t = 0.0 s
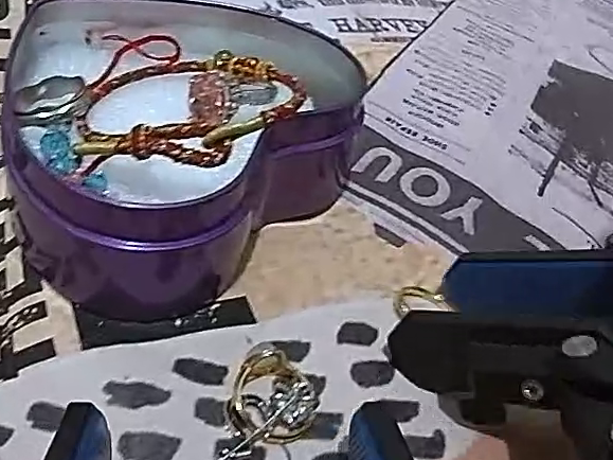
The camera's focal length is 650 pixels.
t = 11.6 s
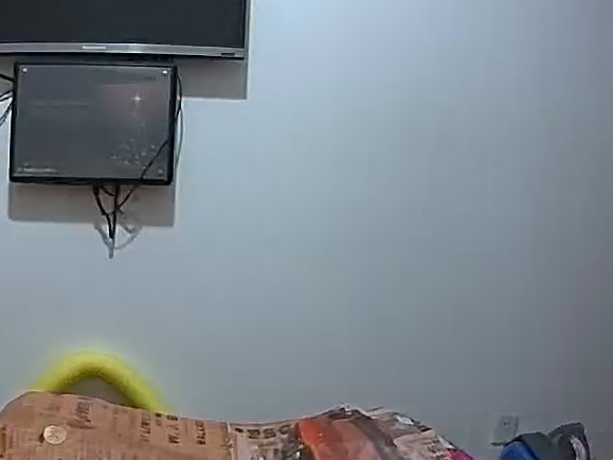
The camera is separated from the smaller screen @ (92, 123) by 1482 millimeters.
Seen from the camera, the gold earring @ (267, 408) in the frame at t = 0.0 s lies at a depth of 135 millimeters.
